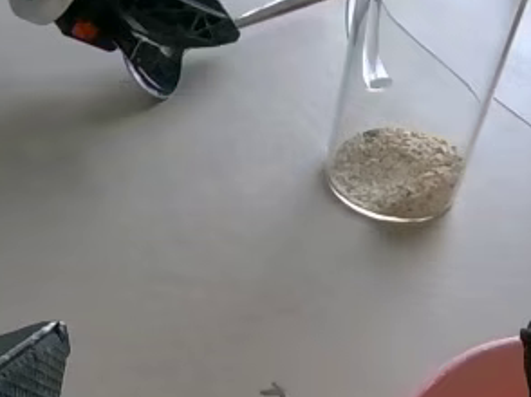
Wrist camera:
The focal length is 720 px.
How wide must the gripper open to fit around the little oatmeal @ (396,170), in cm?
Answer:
5.0 cm
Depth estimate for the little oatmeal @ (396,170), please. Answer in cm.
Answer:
29.1 cm
